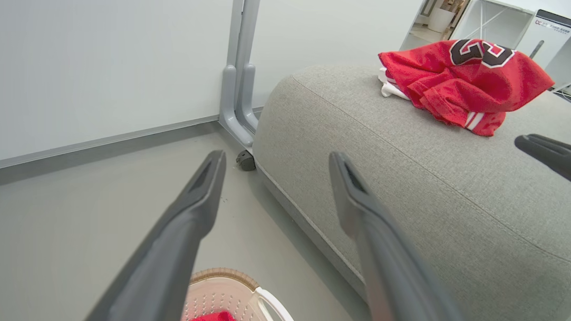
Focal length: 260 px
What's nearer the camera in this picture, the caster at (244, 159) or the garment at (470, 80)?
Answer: the garment
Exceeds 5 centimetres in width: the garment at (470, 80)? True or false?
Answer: true
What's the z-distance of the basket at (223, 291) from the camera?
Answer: 35.3 centimetres
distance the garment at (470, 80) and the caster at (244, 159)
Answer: 48.9 centimetres
